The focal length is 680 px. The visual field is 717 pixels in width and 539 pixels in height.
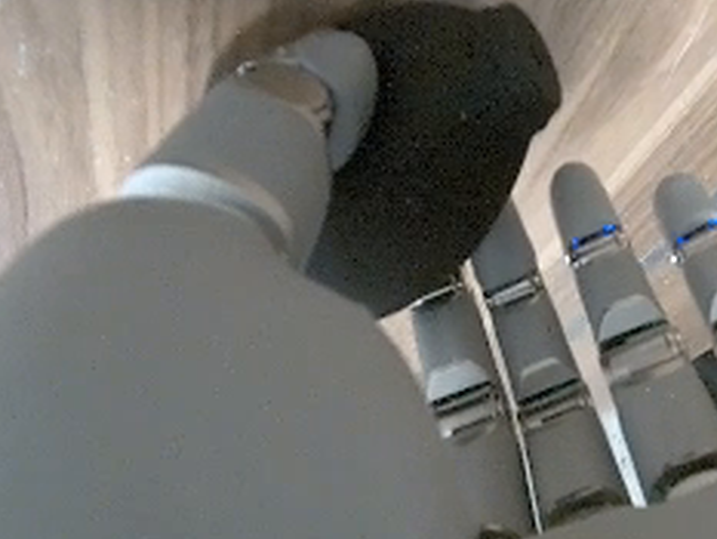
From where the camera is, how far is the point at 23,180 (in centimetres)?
17.9

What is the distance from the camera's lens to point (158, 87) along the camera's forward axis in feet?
0.540

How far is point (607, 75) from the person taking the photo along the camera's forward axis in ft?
0.654

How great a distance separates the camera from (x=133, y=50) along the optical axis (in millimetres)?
154

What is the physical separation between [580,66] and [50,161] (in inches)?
5.35

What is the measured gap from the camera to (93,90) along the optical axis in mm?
161

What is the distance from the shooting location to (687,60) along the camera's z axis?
202 millimetres

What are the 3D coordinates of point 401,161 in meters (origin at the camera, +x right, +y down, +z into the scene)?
(0.009, -0.018, 0.131)

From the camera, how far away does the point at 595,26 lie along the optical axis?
179 mm

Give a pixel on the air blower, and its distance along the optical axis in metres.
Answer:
[435, 115], 0.128 metres

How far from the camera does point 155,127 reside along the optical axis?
174mm

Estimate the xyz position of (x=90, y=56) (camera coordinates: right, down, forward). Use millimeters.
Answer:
(-51, -38, 153)
